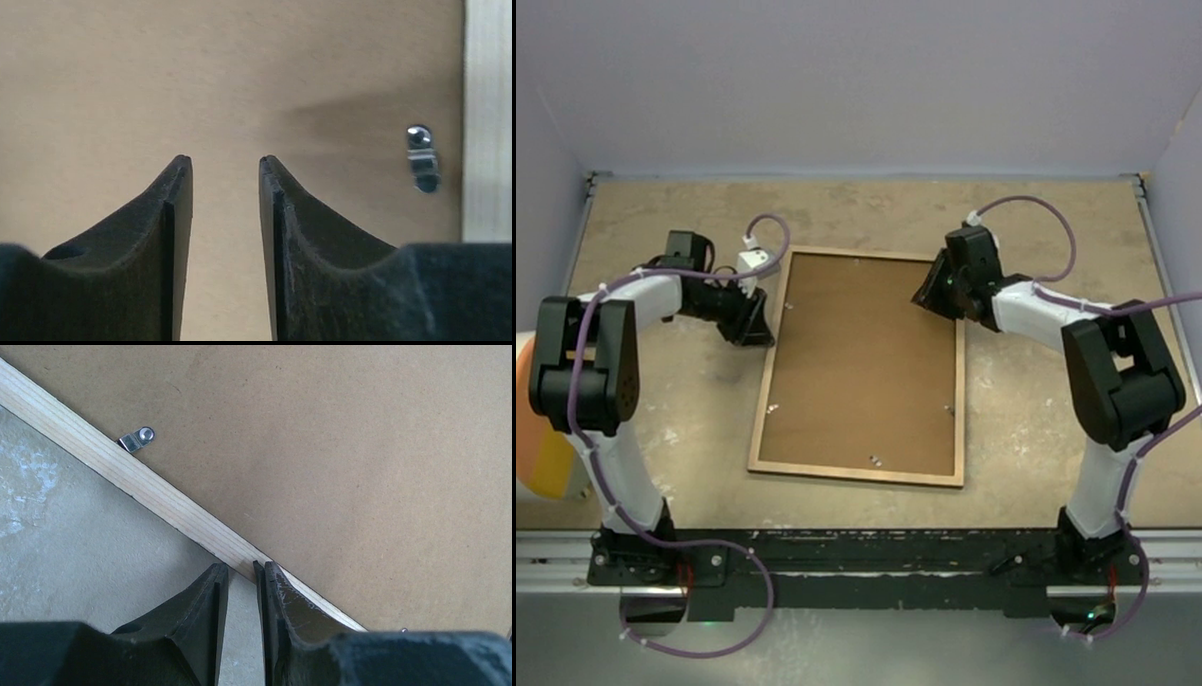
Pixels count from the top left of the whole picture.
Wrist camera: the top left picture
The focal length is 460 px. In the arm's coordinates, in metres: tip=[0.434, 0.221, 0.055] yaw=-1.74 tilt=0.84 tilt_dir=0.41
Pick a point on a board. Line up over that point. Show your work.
Board: at (196, 16)
Spot straight below the gripper: (275, 138)
Gap right in the picture ≈ -0.034 m
Gap up in the picture ≈ 0.047 m
Picture right, in the arm's axes = (cos(yaw), sin(yaw)) = (cos(-1.74), sin(-1.74)) = (-0.168, -0.986)
Picture up, in the arm's axes = (-sin(yaw), cos(yaw)) = (0.986, -0.168)
Move = gap right × picture right + gap up × picture up = -0.034 × (-0.168, -0.986) + 0.047 × (0.986, -0.168) = (0.052, 0.026) m
Goal = tip + move = (0.434, 0.221) + (0.052, 0.026) = (0.486, 0.247) m
Length of the move = √(0.052² + 0.026²) = 0.058 m
Lined up before moving (within 0.02 m)? 0.058 ≥ 0.02, so no
